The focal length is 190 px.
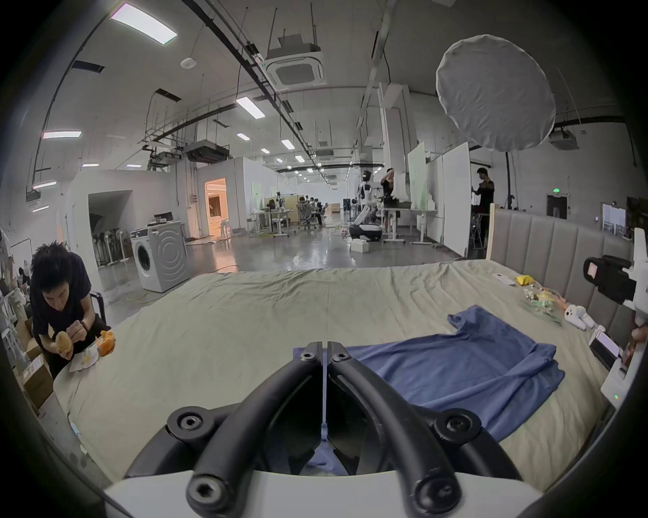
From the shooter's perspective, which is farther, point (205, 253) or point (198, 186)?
point (198, 186)

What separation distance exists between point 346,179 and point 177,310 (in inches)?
288.99

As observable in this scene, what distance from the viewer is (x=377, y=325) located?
1.778 feet

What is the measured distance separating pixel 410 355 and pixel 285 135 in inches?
319.20

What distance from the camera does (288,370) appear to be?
0.077m

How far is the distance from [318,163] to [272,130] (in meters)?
2.303

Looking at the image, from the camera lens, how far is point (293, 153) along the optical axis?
23.566ft

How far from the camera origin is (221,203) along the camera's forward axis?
672.5 cm

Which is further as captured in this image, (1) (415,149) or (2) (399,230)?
(2) (399,230)

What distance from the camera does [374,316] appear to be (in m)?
0.588

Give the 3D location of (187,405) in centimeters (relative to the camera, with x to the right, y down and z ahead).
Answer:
(-28.5, 30.5, 25.6)

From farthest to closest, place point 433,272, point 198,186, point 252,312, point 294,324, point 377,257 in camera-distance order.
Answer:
point 198,186
point 377,257
point 433,272
point 252,312
point 294,324

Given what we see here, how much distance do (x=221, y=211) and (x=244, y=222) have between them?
1.262m

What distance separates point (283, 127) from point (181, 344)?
780.7 cm

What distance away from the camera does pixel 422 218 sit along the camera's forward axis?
3.958m

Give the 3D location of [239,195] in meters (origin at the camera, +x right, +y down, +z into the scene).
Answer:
(-3.183, -2.426, 6.495)

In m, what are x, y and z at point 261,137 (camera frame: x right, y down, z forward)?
(-2.522, -4.948, 6.494)

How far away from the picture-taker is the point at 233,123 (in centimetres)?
552.0

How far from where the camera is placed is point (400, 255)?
3.046 metres

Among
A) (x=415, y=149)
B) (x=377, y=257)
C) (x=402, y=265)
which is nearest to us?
(x=402, y=265)

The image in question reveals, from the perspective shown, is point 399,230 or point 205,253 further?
point 399,230

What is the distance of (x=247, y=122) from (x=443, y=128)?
7356 millimetres

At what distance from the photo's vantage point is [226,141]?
596.3 centimetres
